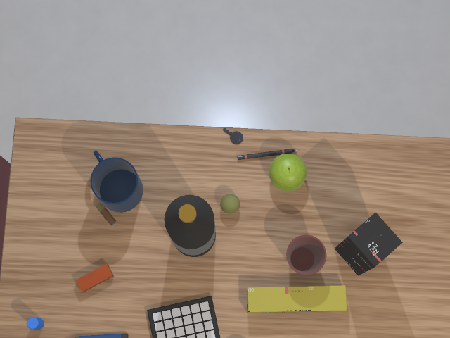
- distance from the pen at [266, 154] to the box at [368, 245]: 1.1 feet
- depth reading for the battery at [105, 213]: 5.9 feet
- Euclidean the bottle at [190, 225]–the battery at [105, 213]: 1.1 feet
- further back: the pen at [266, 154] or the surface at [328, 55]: the surface at [328, 55]
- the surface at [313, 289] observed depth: 5.7 feet
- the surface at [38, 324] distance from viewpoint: 5.6 feet
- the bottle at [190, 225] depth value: 5.0 feet
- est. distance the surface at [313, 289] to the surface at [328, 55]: 3.9 feet
